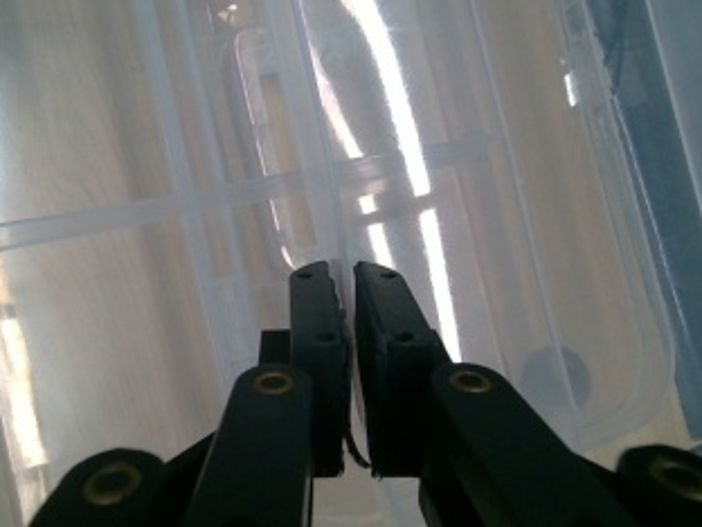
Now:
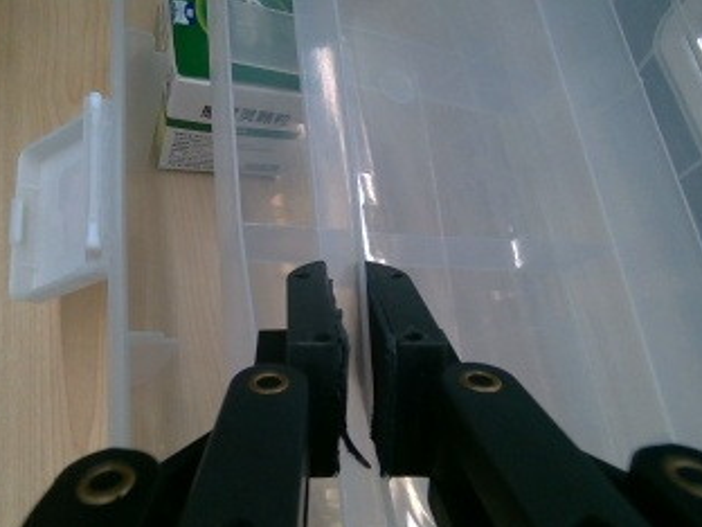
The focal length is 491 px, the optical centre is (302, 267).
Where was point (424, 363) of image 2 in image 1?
on the gripper
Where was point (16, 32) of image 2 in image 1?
out of view
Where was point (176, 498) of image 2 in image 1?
on the gripper
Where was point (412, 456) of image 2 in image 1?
on the gripper
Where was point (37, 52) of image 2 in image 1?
out of view
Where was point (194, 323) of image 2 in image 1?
out of view
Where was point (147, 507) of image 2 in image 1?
on the gripper
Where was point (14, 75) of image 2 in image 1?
out of view
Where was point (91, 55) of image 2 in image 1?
out of view
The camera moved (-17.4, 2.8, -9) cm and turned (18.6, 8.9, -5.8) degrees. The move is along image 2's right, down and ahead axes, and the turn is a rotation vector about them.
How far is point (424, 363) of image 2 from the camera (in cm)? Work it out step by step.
Same point in image 1: it moves with the camera, so can't triangulate
Estimated depth ≈ 7.8 cm
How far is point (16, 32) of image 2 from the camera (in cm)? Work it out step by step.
Same point in image 1: out of view, so can't triangulate
Estimated depth ≈ 28.4 cm
